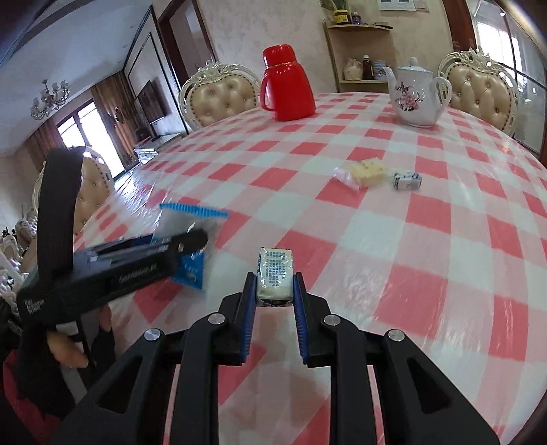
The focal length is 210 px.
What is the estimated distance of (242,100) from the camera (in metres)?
1.145

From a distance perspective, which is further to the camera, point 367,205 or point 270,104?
point 270,104

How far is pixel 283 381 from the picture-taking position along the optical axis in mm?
115

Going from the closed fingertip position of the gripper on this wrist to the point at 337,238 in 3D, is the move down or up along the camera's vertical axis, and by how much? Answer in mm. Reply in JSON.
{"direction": "up", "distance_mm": 26}

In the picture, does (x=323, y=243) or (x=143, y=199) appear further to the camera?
(x=143, y=199)

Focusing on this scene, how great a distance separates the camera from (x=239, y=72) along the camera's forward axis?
3.560ft

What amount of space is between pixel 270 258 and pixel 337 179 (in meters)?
0.184

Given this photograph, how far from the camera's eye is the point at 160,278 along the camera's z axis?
0.389 ft

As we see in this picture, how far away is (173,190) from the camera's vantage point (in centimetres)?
38.4

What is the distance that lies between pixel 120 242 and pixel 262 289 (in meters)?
0.158

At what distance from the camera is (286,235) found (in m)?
0.218

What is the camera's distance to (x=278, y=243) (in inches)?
8.35

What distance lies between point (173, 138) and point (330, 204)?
3.146 m

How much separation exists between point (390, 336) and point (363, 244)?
132mm

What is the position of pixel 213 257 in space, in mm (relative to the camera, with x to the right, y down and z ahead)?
(-66, 32, 218)

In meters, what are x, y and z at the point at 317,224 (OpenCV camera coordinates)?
(0.045, -0.004, 0.220)

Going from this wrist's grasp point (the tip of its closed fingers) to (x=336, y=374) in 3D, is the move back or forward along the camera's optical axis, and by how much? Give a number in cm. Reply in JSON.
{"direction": "back", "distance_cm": 8.0}

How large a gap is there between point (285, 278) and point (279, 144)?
361 mm

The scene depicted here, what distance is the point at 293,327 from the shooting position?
0.473 feet

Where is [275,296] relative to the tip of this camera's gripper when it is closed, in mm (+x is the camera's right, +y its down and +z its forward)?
(0, 1, -19)

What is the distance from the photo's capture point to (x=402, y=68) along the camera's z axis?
11.83 inches

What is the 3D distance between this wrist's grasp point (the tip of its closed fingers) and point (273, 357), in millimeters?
56

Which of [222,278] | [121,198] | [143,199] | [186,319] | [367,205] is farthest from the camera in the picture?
[121,198]

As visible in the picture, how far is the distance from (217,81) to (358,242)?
134.8 centimetres

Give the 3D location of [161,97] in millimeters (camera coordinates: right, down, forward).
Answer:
(-1715, -1980, 2422)

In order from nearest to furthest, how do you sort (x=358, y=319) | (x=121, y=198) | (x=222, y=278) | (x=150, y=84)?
(x=358, y=319), (x=222, y=278), (x=121, y=198), (x=150, y=84)
